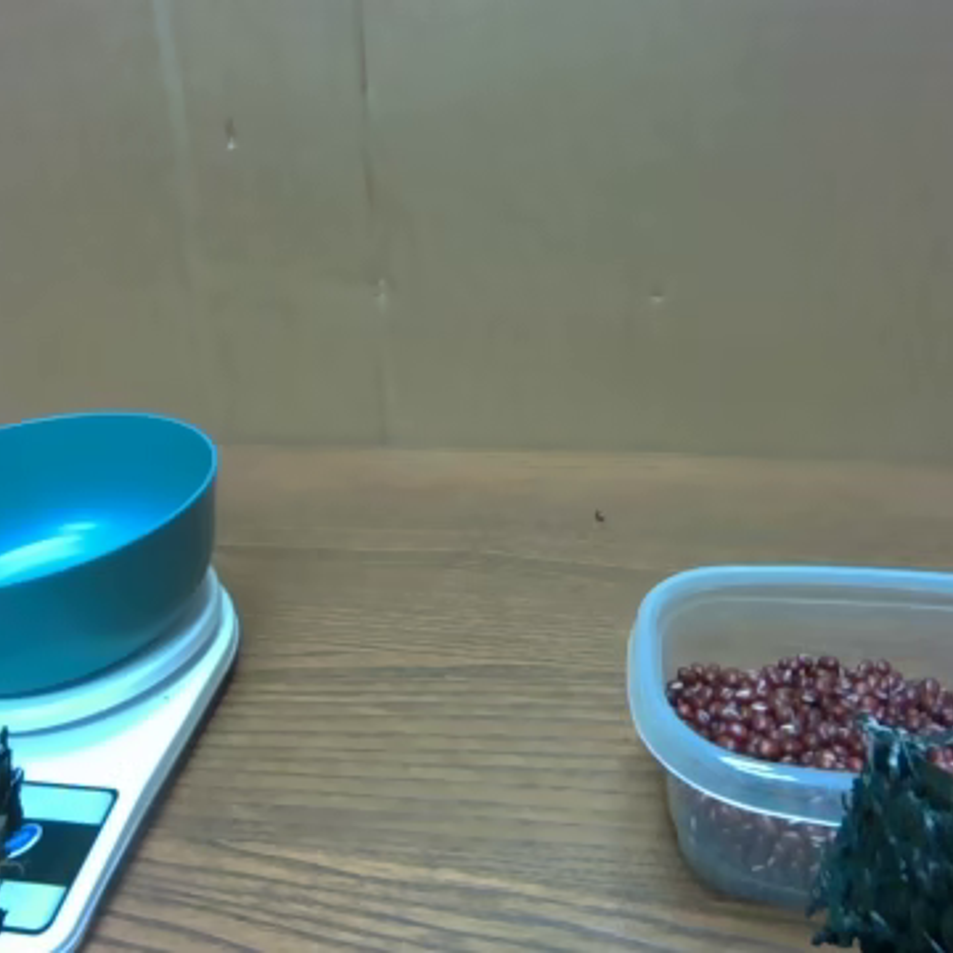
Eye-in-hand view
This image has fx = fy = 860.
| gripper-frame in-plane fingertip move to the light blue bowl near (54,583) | left by 138 mm, down by 92 mm |
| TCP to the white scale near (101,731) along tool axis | 196 mm |
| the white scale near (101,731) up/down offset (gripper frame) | down by 165 mm |
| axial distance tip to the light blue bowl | 189 mm |
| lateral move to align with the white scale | left by 136 mm |
